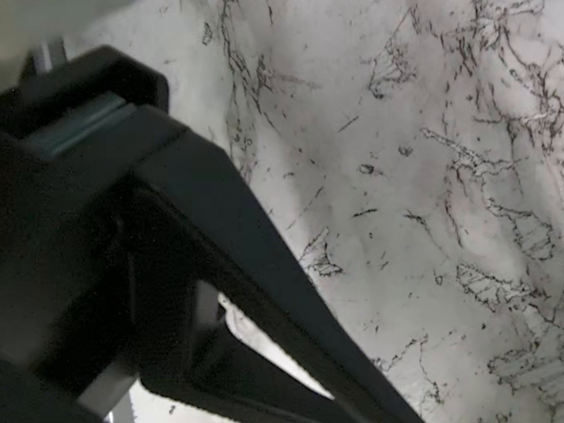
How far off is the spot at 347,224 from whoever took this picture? Around 8.2 in
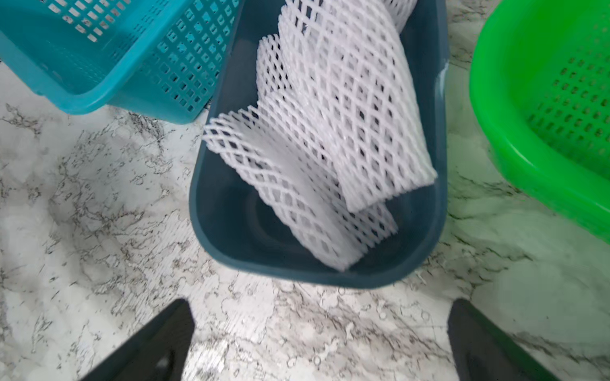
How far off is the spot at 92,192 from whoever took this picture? Around 12.3 in
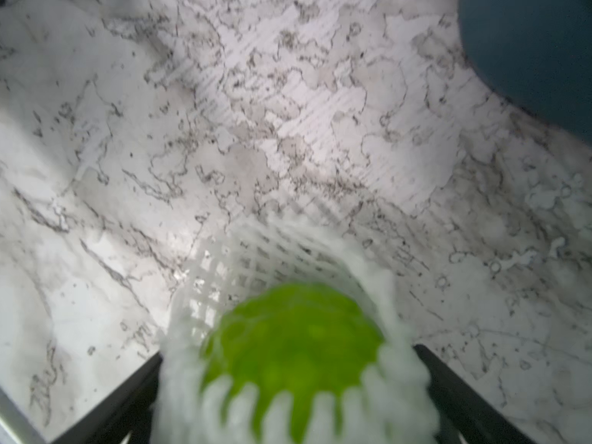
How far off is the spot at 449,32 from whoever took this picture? Around 4.9 in
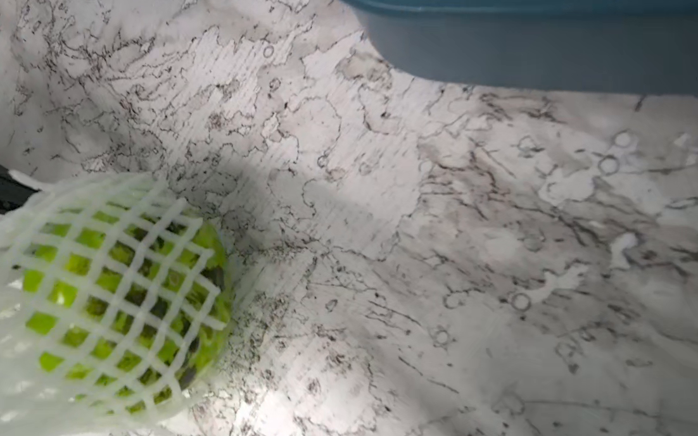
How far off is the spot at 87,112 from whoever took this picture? Around 9.0 in
